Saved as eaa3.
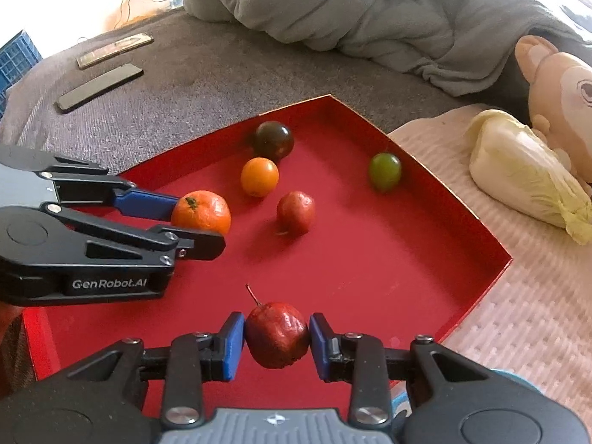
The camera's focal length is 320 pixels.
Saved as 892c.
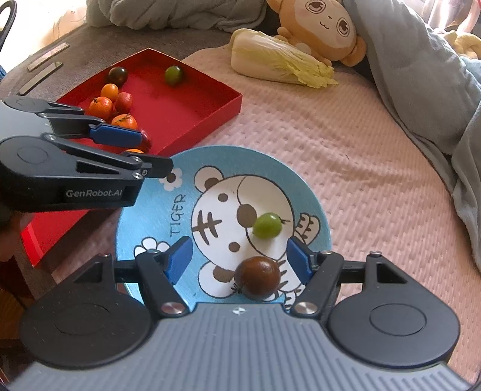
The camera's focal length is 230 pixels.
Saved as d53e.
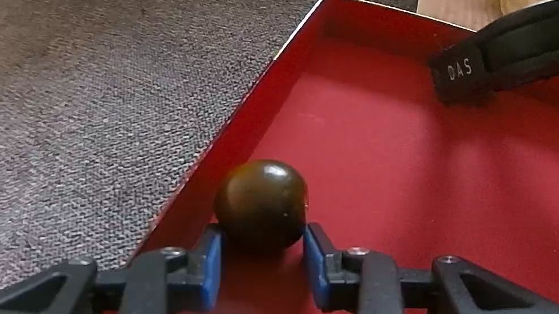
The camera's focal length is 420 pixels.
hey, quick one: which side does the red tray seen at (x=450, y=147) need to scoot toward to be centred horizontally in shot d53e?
Left
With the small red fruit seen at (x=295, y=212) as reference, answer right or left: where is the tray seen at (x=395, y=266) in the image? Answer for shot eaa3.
Right
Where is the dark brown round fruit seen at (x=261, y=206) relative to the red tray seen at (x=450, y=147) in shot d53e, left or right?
Left
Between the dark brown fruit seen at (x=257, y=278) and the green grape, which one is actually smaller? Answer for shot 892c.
The green grape
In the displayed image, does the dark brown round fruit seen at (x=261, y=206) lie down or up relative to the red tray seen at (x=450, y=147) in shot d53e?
Down
